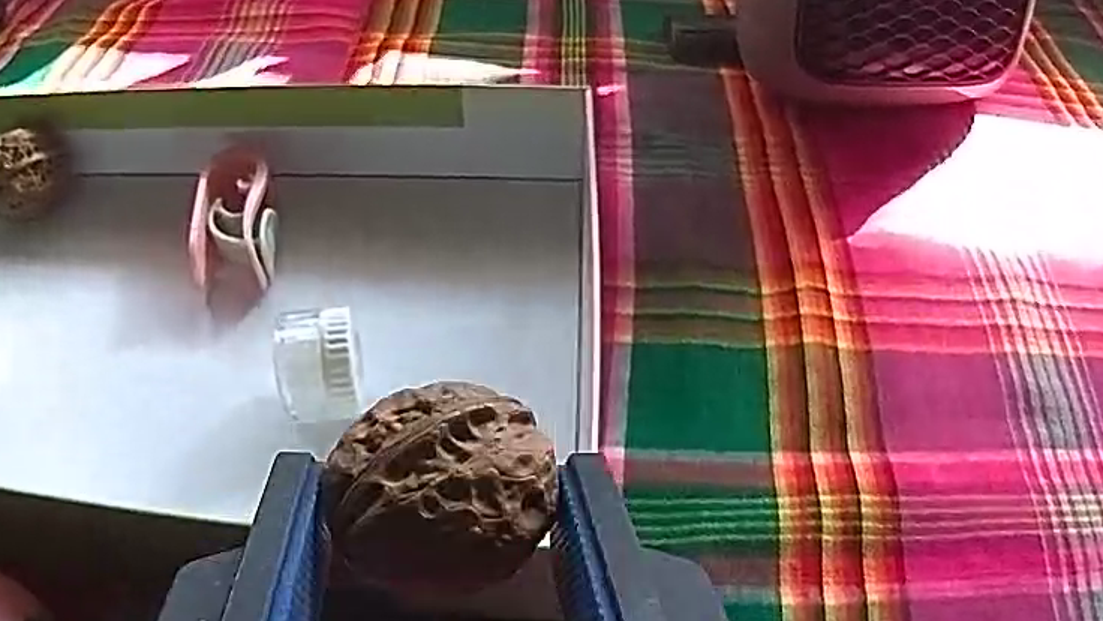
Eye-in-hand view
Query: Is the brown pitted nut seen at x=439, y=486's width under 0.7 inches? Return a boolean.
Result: false
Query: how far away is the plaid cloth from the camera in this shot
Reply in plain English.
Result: About 7.8 inches.
